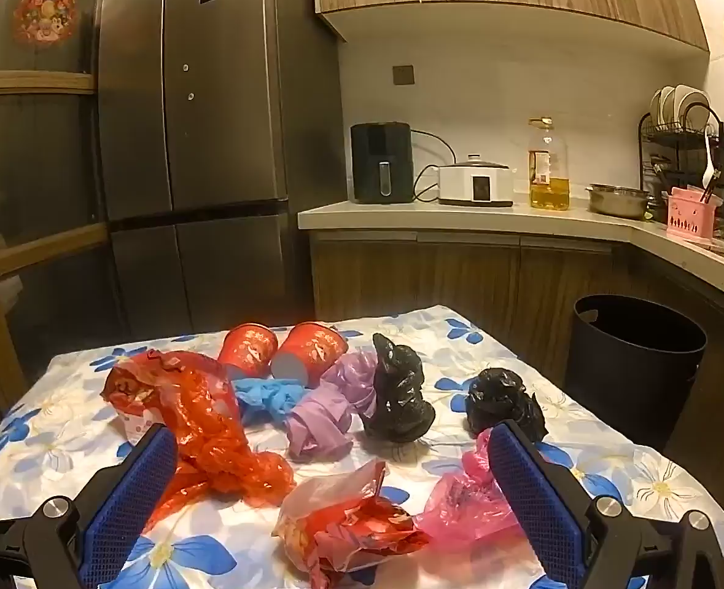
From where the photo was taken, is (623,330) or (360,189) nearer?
(623,330)

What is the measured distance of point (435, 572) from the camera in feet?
0.682

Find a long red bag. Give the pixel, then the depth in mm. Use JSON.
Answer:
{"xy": [204, 431], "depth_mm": 261}

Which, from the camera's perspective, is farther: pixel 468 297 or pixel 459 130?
pixel 459 130

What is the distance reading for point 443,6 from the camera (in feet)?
3.282

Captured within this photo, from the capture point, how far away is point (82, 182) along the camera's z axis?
3.602ft

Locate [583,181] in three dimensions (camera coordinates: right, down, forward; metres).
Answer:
(0.922, -0.477, 1.332)

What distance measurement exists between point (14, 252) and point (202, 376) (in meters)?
1.041

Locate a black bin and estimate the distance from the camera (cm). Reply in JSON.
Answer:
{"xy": [634, 364], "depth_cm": 36.2}

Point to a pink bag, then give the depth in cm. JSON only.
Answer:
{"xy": [462, 499], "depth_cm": 22.7}

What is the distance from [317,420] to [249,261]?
0.791 metres

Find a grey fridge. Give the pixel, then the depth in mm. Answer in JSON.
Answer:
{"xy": [204, 104], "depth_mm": 905}

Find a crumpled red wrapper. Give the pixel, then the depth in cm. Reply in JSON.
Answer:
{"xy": [346, 529], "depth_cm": 18.1}

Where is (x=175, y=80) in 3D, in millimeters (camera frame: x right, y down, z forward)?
(-529, -649, 896)

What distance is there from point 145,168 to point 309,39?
0.696m

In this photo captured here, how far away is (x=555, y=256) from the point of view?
956 mm

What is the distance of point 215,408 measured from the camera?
0.970 feet

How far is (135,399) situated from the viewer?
1.025ft

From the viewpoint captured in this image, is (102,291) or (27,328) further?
(102,291)

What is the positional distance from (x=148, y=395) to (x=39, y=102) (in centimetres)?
126.7

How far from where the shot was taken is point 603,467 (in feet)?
0.918

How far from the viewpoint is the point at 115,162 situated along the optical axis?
3.394ft

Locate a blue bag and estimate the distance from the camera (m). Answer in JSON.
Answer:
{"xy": [266, 397], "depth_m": 0.353}
